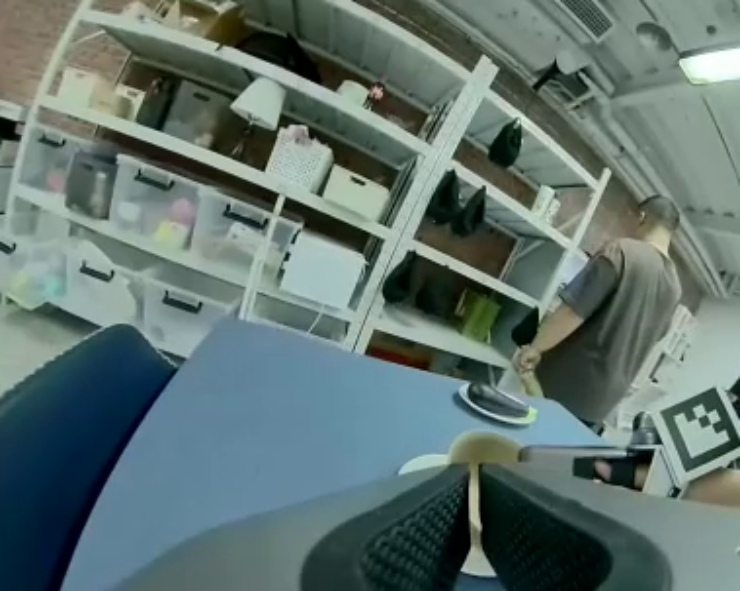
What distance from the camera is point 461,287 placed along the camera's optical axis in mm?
2009

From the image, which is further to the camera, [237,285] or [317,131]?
[317,131]

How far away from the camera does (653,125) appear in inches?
60.80

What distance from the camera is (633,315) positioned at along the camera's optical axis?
0.803 metres

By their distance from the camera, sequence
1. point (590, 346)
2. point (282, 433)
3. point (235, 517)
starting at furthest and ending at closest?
point (590, 346)
point (282, 433)
point (235, 517)

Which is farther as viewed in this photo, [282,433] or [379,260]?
[379,260]

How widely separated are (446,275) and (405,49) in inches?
53.39

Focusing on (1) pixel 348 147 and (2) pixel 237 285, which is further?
(1) pixel 348 147

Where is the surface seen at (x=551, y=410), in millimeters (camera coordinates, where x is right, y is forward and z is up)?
(420, 579, -280)

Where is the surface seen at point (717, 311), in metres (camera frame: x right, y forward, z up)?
(4.919, 2.351, -0.121)

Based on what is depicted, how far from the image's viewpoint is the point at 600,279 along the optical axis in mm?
849

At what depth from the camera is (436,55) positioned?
3.698ft

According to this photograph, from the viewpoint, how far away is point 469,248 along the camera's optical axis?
203.0 cm

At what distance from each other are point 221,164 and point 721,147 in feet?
10.698

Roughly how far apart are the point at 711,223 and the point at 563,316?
117.94 inches

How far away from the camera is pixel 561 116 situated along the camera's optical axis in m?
1.839

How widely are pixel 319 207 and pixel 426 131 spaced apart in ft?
3.119

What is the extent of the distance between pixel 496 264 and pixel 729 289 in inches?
157.80

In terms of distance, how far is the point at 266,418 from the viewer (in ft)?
0.985

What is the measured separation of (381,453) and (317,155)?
50.63 inches

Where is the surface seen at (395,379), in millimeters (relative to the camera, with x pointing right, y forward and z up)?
(39, 492, -142)

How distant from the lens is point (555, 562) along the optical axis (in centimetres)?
4.9

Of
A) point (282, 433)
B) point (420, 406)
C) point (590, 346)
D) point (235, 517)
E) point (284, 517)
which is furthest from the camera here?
point (590, 346)
